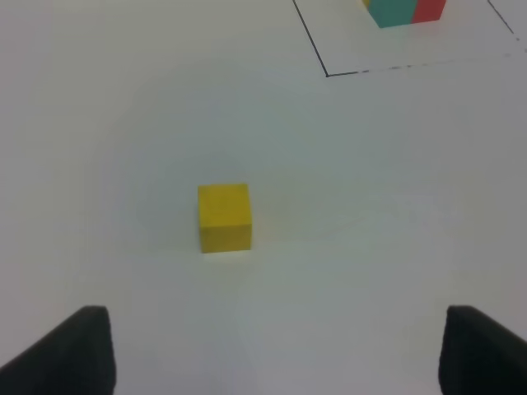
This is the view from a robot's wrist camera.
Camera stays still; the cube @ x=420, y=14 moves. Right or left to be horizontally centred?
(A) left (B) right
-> A
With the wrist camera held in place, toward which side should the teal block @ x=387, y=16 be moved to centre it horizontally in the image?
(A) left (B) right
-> A
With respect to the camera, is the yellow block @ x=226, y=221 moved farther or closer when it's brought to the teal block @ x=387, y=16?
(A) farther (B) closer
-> A
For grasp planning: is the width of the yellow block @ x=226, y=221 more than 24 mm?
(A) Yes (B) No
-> A
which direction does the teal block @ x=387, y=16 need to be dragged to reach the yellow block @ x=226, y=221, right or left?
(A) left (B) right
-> A
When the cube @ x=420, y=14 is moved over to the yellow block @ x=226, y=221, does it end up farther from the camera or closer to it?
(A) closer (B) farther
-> A
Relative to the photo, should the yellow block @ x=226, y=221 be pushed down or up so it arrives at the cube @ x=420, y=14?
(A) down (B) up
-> B
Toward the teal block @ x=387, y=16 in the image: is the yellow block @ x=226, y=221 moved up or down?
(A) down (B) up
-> B
